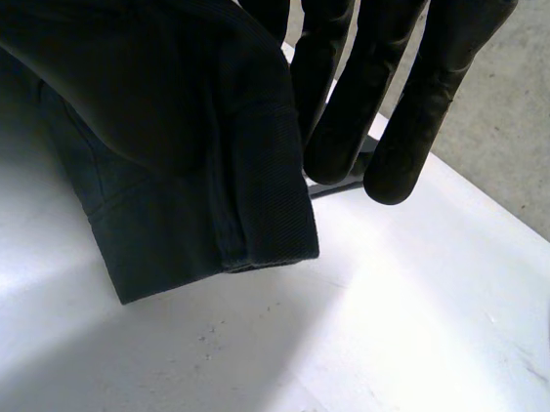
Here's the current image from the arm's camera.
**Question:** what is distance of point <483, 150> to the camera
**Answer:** Around 58.9 centimetres.

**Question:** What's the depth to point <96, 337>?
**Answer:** Around 13.4 centimetres.

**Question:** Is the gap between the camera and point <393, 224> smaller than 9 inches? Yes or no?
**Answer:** No.

